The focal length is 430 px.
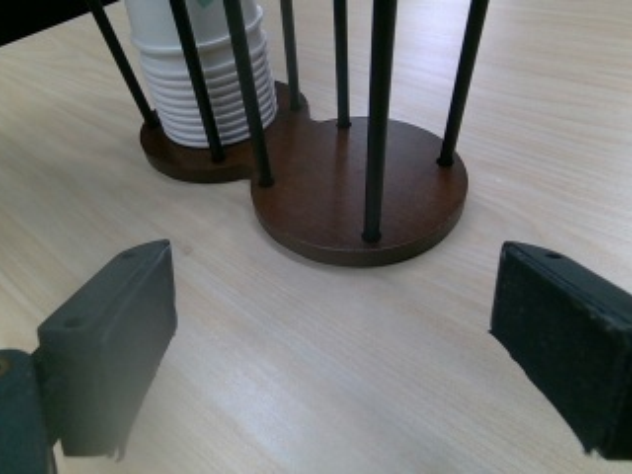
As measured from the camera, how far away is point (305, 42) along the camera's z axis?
37.0 centimetres

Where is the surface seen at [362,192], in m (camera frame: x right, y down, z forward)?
(0.022, -0.021, 0.208)

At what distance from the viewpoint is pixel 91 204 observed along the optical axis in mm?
235

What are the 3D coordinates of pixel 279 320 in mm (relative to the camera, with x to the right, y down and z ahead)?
(-15, 34, 172)

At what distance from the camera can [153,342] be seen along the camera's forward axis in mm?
85

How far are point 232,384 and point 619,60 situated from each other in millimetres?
330

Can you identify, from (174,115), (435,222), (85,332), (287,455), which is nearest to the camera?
(85,332)

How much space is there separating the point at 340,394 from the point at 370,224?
0.220ft

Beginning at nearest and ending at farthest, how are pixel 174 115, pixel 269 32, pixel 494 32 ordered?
pixel 174 115, pixel 494 32, pixel 269 32

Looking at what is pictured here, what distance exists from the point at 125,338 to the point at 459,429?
0.113 meters

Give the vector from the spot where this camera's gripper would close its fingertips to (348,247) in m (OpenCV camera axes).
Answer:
(0.010, -0.002, 0.071)

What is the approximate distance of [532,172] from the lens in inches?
8.89

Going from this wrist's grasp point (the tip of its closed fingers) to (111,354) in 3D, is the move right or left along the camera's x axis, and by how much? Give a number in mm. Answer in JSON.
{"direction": "left", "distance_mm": 35}

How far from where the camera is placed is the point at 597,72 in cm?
29.4

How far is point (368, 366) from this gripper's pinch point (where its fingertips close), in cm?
6.2

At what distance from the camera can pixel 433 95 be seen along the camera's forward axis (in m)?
0.288

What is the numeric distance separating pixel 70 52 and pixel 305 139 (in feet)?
1.014

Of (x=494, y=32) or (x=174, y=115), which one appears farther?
(x=494, y=32)

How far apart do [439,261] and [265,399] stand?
0.093m

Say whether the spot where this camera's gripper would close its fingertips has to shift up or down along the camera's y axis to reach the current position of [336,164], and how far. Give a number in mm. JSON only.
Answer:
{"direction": "up", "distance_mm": 44}

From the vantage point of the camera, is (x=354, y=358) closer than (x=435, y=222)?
Yes

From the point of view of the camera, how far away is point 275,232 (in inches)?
7.76

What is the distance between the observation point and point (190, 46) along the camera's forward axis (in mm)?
189

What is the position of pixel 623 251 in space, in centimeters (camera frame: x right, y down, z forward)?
(12.8, 0.6, 18.5)

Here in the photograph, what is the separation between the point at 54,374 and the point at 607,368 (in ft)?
0.279

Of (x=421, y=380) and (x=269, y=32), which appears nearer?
(x=421, y=380)

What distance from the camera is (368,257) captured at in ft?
0.605
